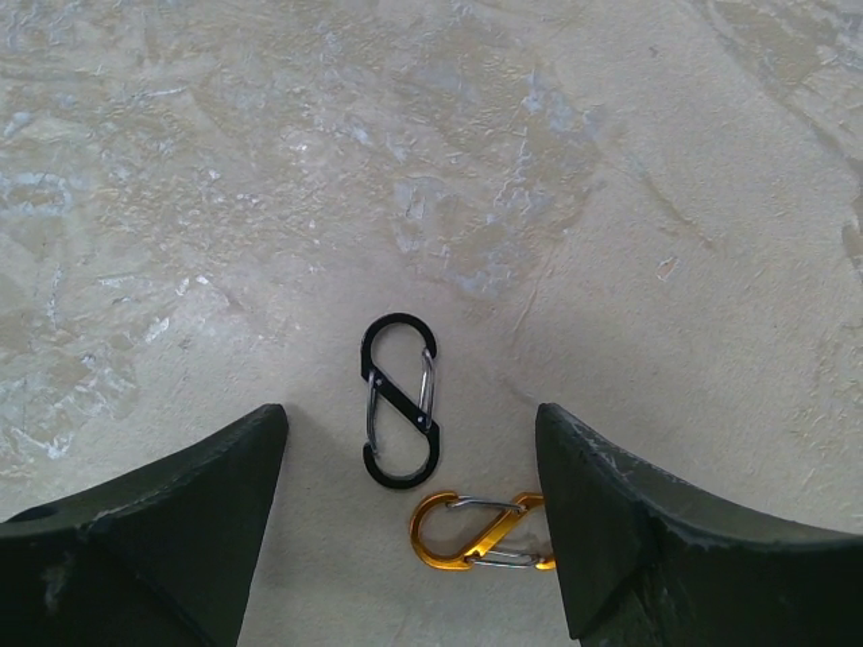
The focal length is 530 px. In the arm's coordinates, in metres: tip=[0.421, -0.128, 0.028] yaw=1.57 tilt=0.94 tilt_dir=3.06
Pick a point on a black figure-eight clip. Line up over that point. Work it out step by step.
Black figure-eight clip: at (399, 401)
Where the gripper would land: (407, 414)
Error right in the picture ~ -0.002 m
Error up in the picture ~ 0.004 m
Picture right, in the arm's axes = (cos(yaw), sin(yaw)) = (cos(1.57), sin(1.57)) = (0.001, 1.000)
Picture up, in the arm's axes = (-sin(yaw), cos(yaw)) = (-1.000, 0.001)
Move = error right * picture right + error up * picture up = -0.002 * (0.001, 1.000) + 0.004 * (-1.000, 0.001) = (-0.004, -0.002) m
New position = tip + move = (0.421, -0.128) + (-0.004, -0.002) = (0.417, -0.130) m
Distance to move = sqrt((-0.004)**2 + (-0.002)**2) = 0.004 m
Lined up before moving (within 0.02 m)? 0.004 < 0.02, so yes
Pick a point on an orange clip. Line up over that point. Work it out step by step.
Orange clip: at (478, 531)
Where the gripper would land: (407, 414)
Error right in the picture ~ 0.022 m
Error up in the picture ~ -0.036 m
Picture right, in the arm's axes = (cos(yaw), sin(yaw)) = (cos(1.57), sin(1.57)) = (0.001, 1.000)
Picture up, in the arm's axes = (-sin(yaw), cos(yaw)) = (-1.000, 0.001)
Move = error right * picture right + error up * picture up = 0.022 * (0.001, 1.000) + (-0.036) * (-1.000, 0.001) = (0.036, 0.022) m
New position = tip + move = (0.421, -0.128) + (0.036, 0.022) = (0.457, -0.106) m
Distance to move = sqrt(0.036**2 + 0.022**2) = 0.042 m
Lined up before moving (within 0.02 m)? 0.042 >= 0.02, so no
